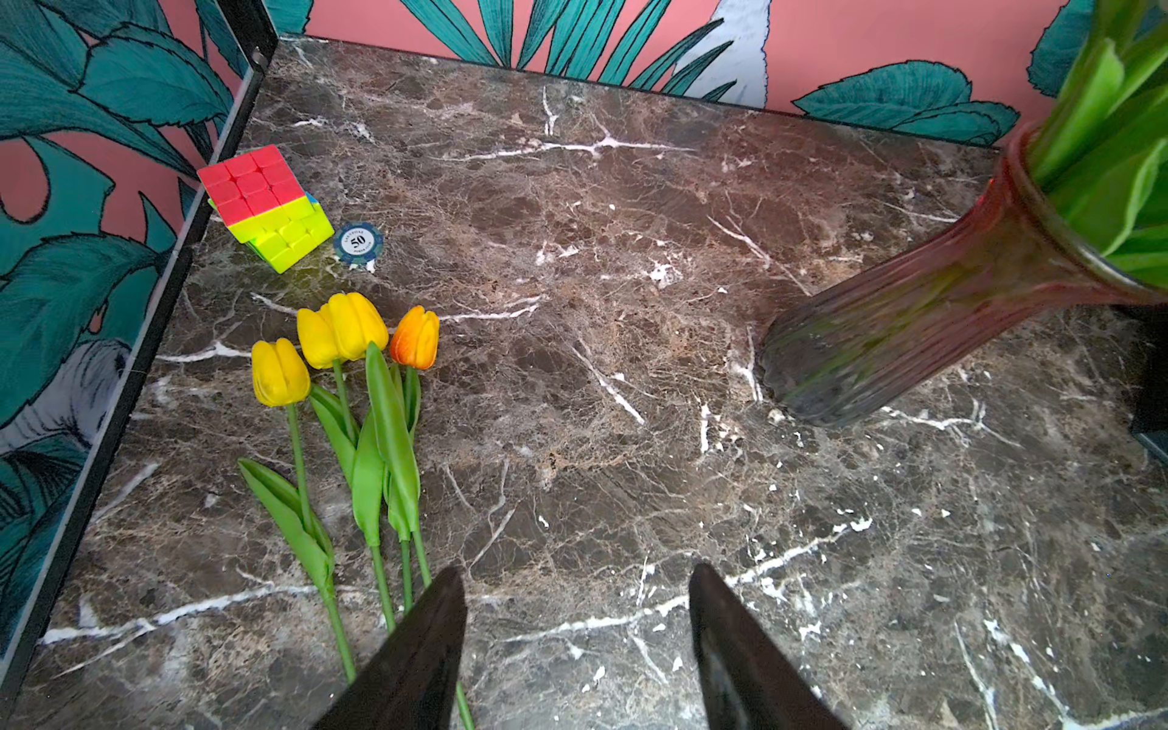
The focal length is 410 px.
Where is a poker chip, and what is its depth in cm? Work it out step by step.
Pixel: (359, 241)
Endpoints: (334, 244), (382, 244)
Apparent size = 382 - 334 = 48 px
Actual size ~ 3.9 cm
Depth = focal length * actual size / apparent size = 410 * 3.9 / 48 = 33.3 cm
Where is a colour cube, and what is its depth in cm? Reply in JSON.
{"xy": [274, 216], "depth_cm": 30.1}
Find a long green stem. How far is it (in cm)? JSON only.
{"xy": [375, 551], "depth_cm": 26.9}
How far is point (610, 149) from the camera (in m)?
0.45
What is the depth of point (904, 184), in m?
0.52
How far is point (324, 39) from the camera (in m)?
0.47
